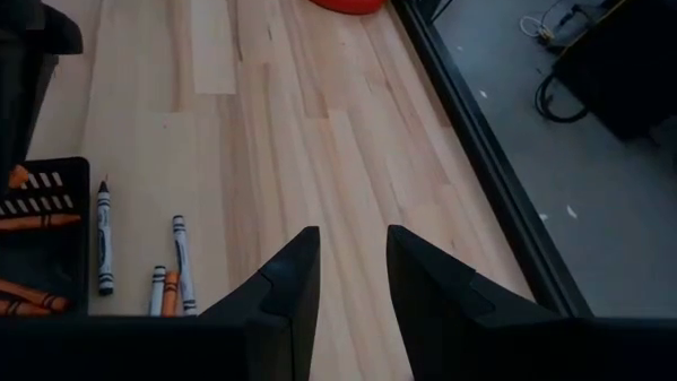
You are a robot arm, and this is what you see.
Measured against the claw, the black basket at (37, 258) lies left.
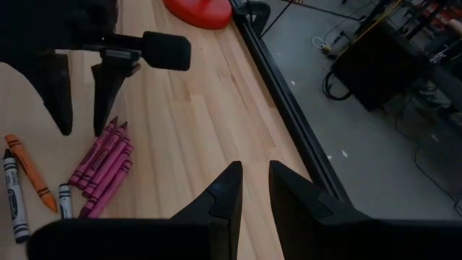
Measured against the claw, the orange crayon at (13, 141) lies left.
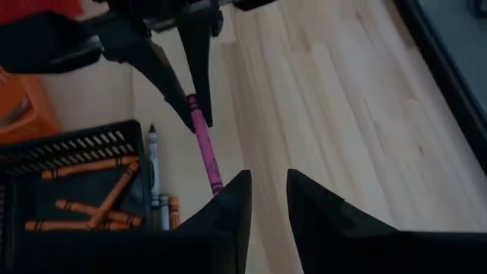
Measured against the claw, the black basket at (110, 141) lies left.
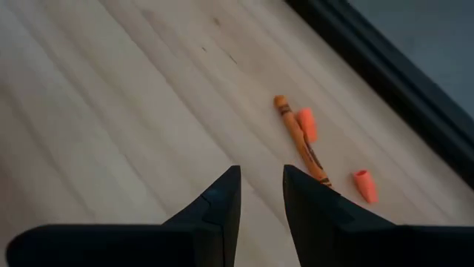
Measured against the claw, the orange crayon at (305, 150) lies right.
